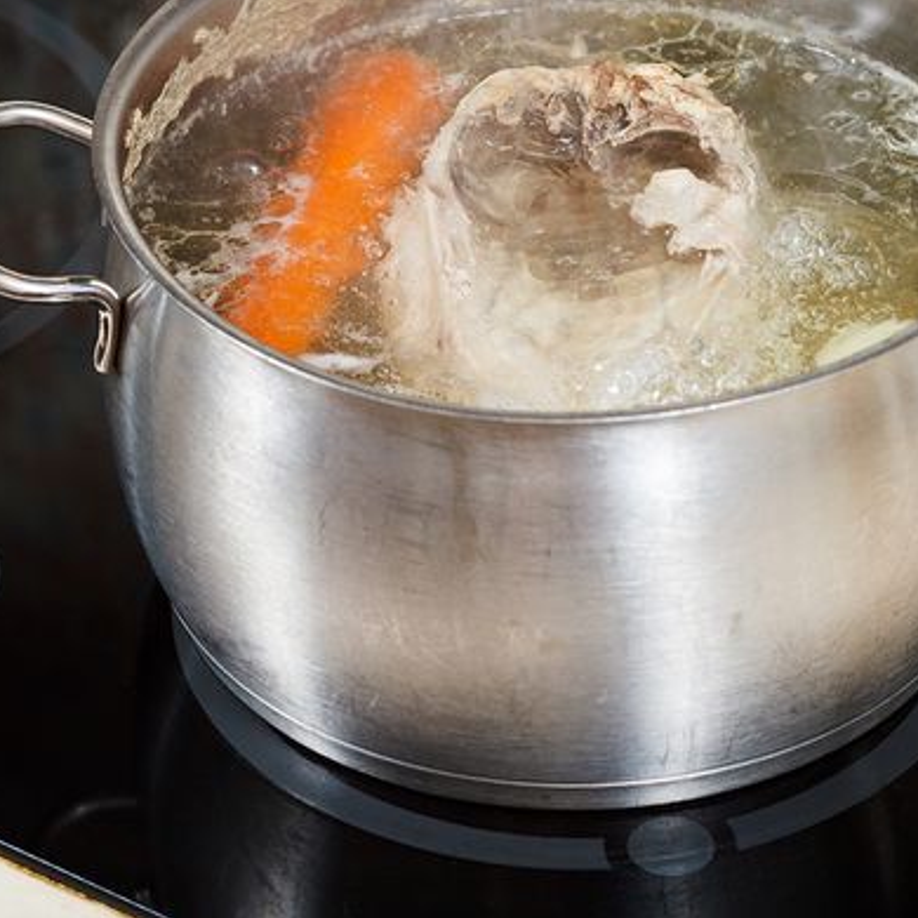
With the gripper opened to 53 mm, will the carrot piece at (340,196) fit between the fingers? Yes
Guess how far the carrot piece at (340,196) is from the lens. Report lengths in millimetres. 796 mm
